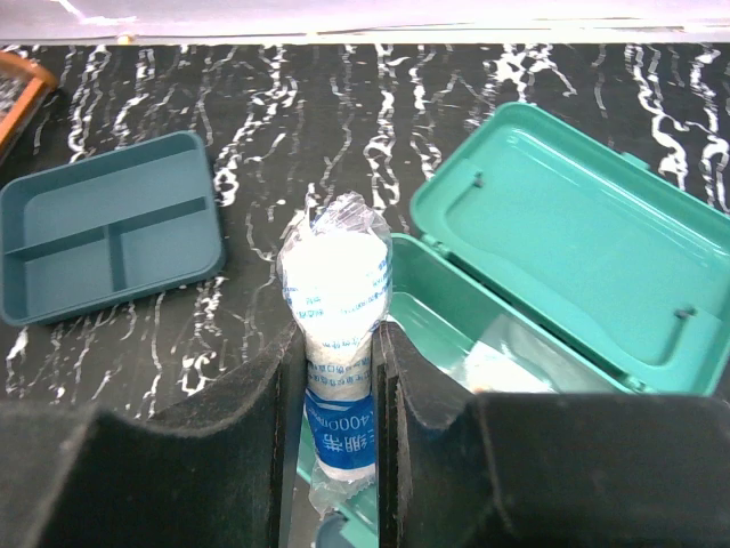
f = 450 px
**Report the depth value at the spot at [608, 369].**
0.268 m.

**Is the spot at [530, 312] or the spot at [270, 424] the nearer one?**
The spot at [270, 424].

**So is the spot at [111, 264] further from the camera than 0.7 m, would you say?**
No.

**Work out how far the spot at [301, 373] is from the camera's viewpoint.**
0.126 m.

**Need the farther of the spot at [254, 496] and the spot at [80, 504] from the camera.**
The spot at [254, 496].

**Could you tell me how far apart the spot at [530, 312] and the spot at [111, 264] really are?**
0.376 m.

